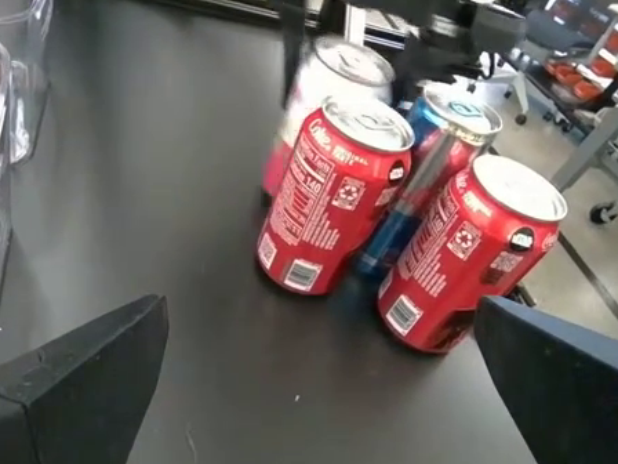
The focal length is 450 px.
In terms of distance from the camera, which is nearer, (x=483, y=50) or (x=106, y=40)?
(x=483, y=50)

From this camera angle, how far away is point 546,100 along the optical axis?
10.345 feet

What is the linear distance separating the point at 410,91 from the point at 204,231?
168mm

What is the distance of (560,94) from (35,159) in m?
3.50

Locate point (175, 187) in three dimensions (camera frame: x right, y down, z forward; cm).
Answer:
(-10.3, -3.4, 34.0)

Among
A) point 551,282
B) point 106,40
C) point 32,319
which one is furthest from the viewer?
point 551,282

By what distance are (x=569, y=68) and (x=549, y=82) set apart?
0.14 m

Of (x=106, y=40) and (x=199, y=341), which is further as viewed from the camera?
(x=106, y=40)

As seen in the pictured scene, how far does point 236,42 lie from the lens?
558 mm

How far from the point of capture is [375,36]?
2.290ft

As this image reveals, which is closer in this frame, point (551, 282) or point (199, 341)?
point (199, 341)

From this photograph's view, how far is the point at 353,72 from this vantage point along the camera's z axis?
0.28 meters

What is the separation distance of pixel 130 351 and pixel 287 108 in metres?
0.24

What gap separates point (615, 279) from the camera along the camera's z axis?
202.3cm

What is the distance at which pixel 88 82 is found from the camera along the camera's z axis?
395 mm

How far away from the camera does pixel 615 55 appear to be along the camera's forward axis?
2975mm

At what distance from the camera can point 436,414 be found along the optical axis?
10.99 inches

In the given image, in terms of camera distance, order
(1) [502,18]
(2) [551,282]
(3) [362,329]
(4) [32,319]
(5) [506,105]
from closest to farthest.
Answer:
(4) [32,319] → (1) [502,18] → (3) [362,329] → (2) [551,282] → (5) [506,105]

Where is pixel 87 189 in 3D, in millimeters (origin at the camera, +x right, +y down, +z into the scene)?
(-156, -30, 307)

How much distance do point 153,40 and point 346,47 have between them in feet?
0.93

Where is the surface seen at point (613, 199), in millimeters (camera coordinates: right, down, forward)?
(1720, -183, 2600)

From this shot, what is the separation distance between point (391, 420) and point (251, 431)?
8.6 centimetres

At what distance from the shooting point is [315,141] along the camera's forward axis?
9.48 inches
